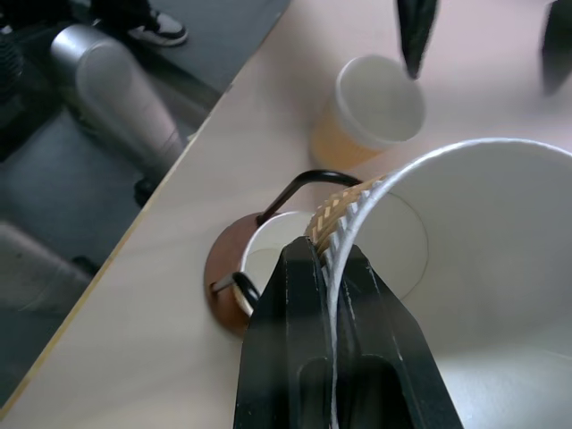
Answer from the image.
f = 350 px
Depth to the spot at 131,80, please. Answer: 398 millimeters
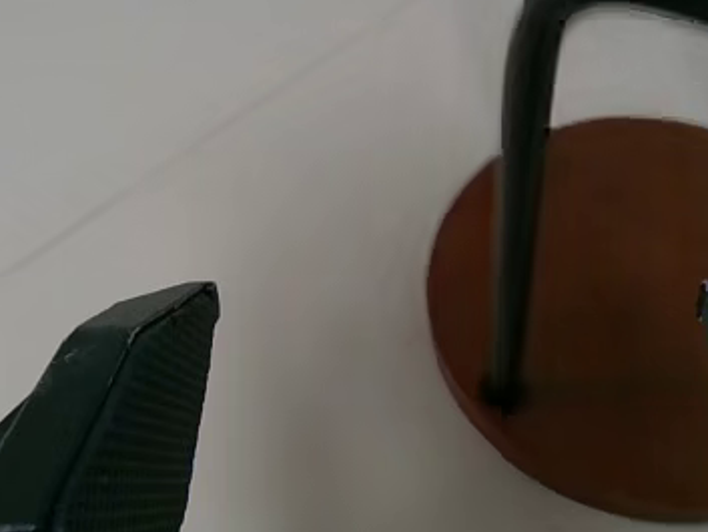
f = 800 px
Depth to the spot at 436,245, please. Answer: 200 millimeters
